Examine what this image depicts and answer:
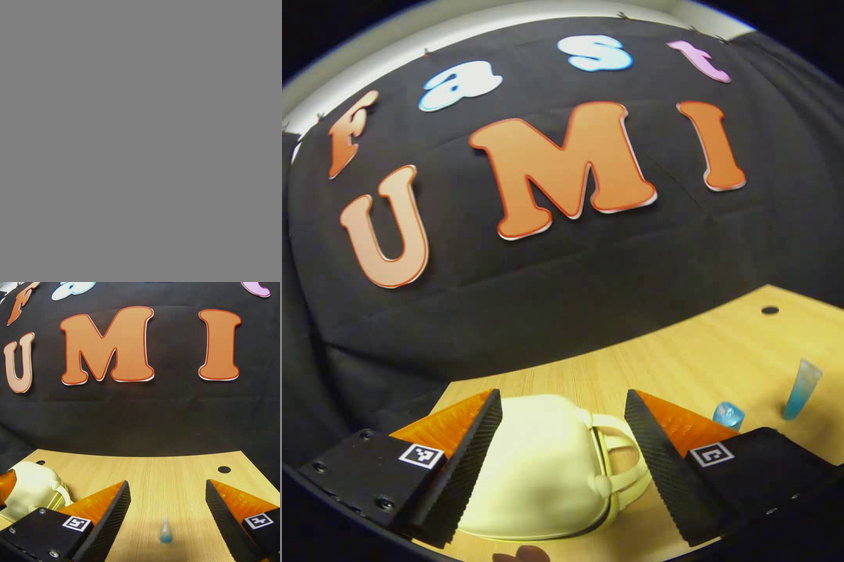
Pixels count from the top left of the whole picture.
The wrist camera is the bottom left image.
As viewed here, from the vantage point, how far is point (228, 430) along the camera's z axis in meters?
0.585

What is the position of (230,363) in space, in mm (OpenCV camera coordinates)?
(309, -228, 468)

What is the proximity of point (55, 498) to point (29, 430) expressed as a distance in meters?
0.529

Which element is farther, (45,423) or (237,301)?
(45,423)

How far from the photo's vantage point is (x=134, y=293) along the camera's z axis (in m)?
0.398

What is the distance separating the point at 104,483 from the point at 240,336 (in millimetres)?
765

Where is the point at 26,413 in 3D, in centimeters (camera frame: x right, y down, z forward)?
(-58.2, -3.2, 67.8)

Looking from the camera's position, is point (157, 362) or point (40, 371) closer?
point (157, 362)

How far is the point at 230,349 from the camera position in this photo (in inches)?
17.55

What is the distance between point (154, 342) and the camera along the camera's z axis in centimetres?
47.1

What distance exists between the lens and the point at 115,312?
0.435 metres

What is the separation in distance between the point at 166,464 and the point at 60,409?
0.510m

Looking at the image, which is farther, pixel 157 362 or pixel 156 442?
pixel 156 442

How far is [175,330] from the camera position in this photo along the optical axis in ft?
1.456

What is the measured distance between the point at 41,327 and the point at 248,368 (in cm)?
85.1

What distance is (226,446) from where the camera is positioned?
62.2 centimetres

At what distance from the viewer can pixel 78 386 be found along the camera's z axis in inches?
22.77
